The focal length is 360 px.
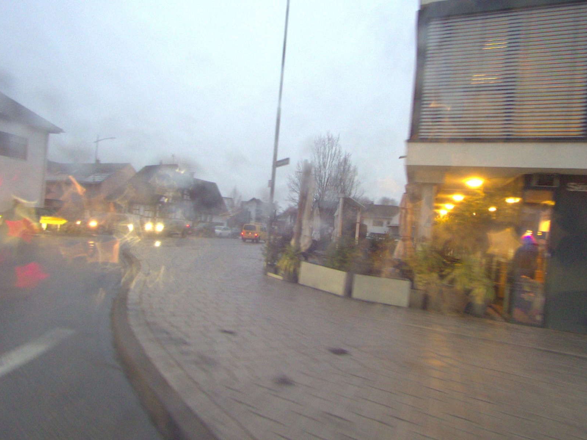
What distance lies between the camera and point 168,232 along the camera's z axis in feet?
90.4

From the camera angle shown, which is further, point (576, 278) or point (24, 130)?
point (24, 130)

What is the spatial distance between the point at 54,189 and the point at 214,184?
84.6ft

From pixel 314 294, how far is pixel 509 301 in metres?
4.15

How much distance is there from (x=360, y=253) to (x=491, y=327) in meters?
2.89

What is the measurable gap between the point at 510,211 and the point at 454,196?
407 centimetres

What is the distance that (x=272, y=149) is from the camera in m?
10.3

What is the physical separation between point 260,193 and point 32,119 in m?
27.2

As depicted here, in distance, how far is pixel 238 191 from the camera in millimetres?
53053

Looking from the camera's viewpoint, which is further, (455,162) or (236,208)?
(236,208)

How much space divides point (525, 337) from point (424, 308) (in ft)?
6.53

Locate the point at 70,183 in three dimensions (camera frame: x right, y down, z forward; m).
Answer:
(-33.81, -5.34, 53.32)

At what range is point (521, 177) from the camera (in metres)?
7.72

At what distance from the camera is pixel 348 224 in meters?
29.3

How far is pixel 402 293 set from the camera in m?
7.97

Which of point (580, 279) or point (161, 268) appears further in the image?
point (161, 268)

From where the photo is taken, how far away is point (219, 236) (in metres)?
47.5

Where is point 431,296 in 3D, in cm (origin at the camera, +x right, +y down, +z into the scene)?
(292, 157, 783)

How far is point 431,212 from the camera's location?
8169mm

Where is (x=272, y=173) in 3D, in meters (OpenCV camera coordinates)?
(-0.63, -1.28, 10.43)

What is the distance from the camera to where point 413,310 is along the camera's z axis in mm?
7783

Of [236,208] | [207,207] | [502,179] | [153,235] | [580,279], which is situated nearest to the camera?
[580,279]

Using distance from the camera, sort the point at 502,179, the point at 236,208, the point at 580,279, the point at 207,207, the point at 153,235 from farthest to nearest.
1. the point at 207,207
2. the point at 236,208
3. the point at 153,235
4. the point at 502,179
5. the point at 580,279
